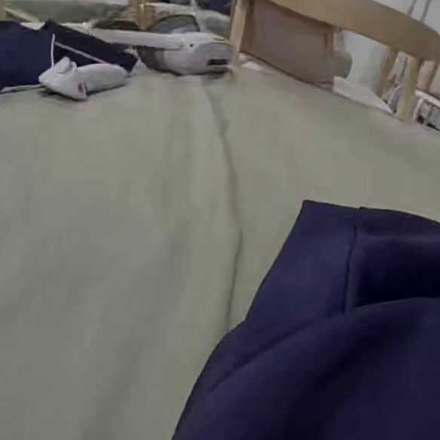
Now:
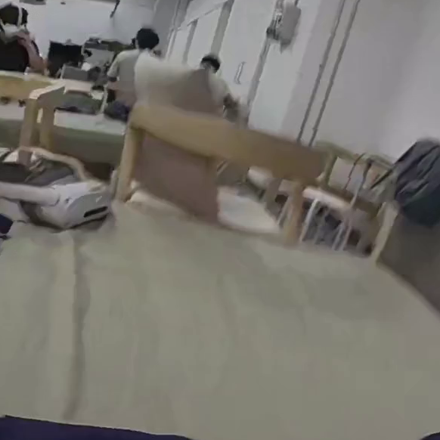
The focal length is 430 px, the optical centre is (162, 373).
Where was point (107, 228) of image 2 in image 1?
[229, 80]
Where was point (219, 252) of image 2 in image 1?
[343, 112]
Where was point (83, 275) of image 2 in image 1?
[218, 106]
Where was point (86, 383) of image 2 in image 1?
[241, 179]
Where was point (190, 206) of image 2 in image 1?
[305, 76]
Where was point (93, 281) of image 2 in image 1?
[227, 111]
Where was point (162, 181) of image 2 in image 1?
[276, 52]
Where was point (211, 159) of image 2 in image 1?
[330, 28]
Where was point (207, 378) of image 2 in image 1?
[358, 196]
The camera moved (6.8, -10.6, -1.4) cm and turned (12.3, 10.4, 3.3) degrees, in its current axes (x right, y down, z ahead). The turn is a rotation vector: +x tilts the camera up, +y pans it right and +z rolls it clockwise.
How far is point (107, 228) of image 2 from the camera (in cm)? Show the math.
Match in image 1: (229, 80)
Lens distortion: too large to triangulate
Estimated depth ≈ 77.0 cm
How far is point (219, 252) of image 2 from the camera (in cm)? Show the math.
Match in image 1: (343, 112)
Lens distortion: too large to triangulate
Estimated depth ≈ 79.6 cm
